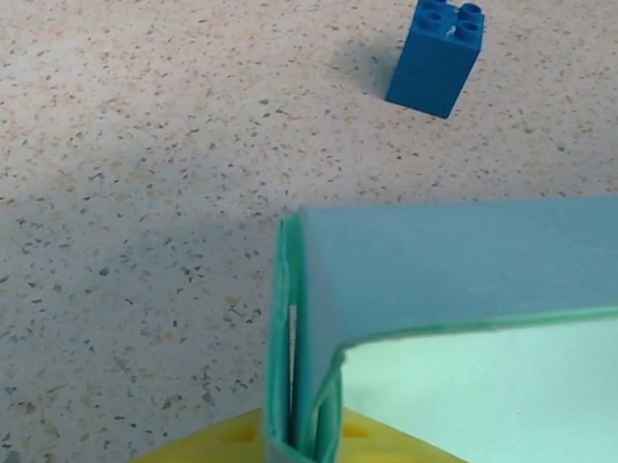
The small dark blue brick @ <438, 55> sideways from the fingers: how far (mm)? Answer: Right 61 mm.
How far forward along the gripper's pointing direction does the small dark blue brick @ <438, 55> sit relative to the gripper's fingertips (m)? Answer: 0.169 m.
